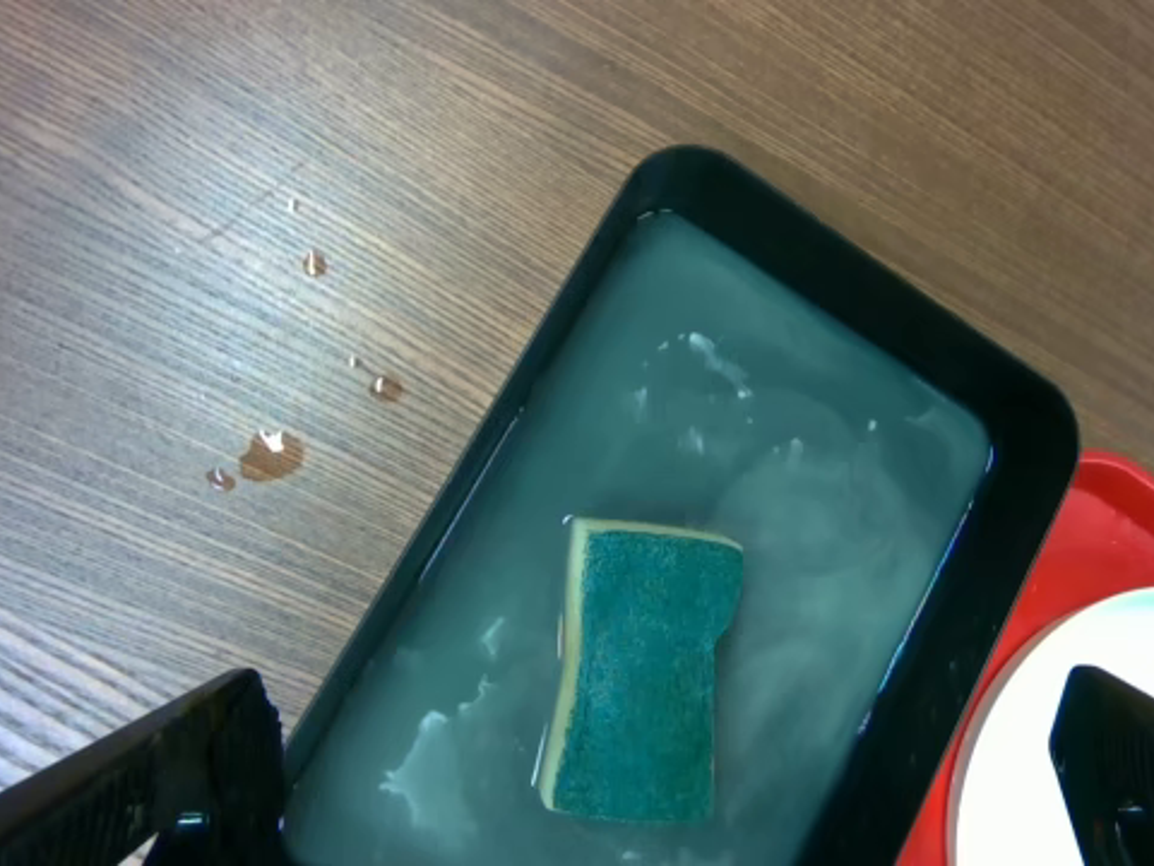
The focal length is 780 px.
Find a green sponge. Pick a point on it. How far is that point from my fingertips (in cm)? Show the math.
Where the fingertips would meet: at (658, 711), depth ≈ 9.5 cm
Green sponge: at (652, 588), depth ≈ 24.9 cm
Forward = object depth - fingertip depth = 24.9 - 9.5 = 15.4 cm
Right of the fingertips ≈ -0.3 cm
Down from the fingertips ≈ 1.5 cm
Total distance = √(forward² + right² + down²) = √(15.4² + (-0.3)² + 1.5²) = 15.5 cm
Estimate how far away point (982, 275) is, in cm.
32.2
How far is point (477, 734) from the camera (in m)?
0.261
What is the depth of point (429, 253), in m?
0.270
